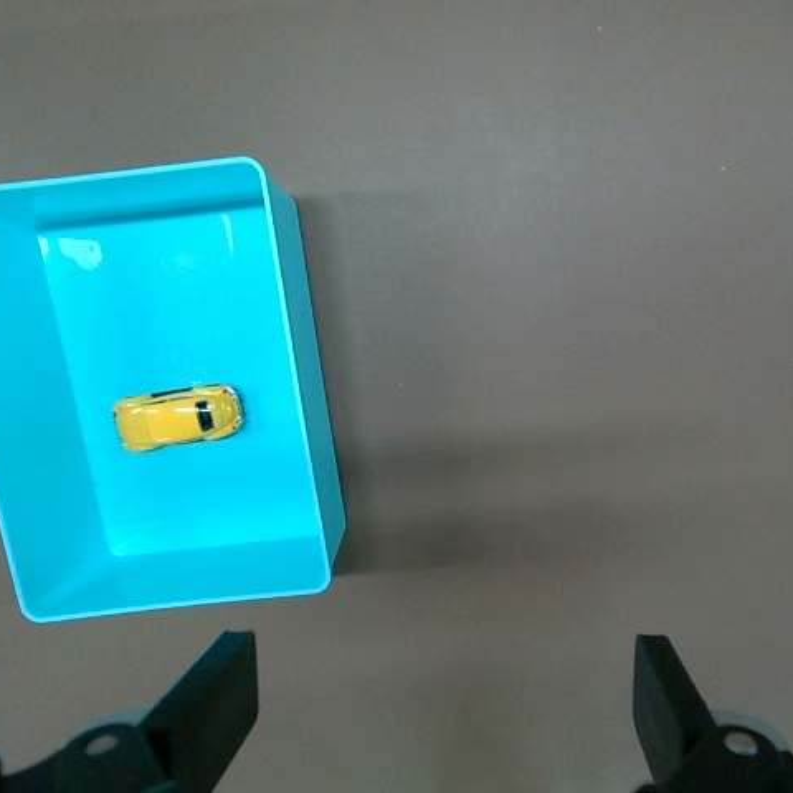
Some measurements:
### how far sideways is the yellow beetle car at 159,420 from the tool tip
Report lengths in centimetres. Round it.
left by 26 centimetres

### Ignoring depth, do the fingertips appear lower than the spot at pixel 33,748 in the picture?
no

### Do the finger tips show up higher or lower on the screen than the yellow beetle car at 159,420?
lower

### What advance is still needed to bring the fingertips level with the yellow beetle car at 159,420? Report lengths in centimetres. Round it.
36 centimetres

